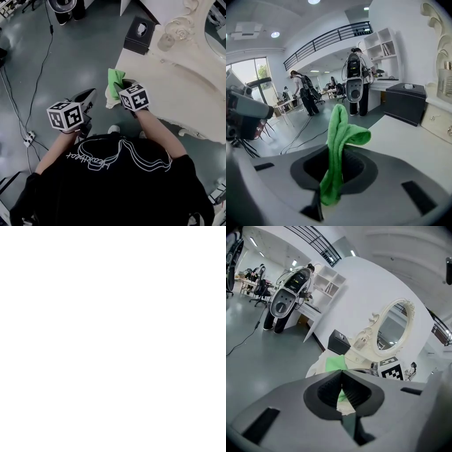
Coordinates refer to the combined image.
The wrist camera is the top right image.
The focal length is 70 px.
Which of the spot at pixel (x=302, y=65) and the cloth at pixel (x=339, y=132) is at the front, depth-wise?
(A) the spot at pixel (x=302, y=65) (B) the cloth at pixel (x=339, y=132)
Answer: B
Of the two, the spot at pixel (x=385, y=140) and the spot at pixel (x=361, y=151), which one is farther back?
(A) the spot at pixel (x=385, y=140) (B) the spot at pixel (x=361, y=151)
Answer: A
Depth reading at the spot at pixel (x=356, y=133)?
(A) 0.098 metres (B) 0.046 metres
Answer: A
